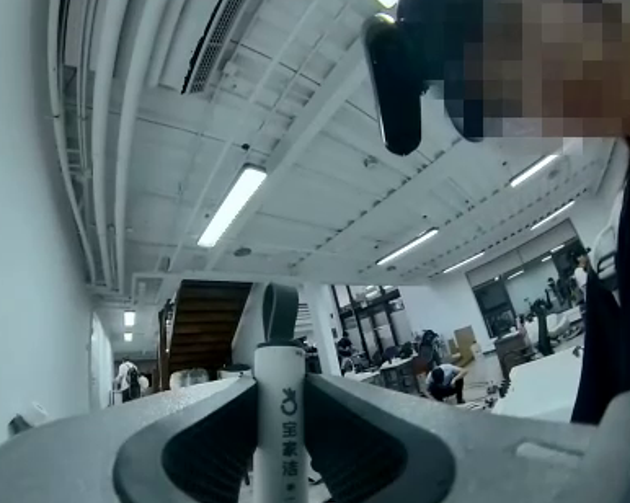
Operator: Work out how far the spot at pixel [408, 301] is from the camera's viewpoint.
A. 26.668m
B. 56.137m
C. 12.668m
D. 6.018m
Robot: D. 6.018m
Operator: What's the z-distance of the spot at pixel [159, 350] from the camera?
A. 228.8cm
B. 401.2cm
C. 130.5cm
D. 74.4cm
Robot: B. 401.2cm
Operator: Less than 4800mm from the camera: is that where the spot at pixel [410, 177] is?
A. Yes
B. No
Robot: A. Yes
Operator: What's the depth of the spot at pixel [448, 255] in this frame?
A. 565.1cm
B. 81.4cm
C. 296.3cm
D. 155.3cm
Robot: A. 565.1cm
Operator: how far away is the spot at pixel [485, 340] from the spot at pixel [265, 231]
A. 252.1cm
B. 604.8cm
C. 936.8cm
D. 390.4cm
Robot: B. 604.8cm
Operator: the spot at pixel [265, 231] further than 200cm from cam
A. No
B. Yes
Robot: B. Yes
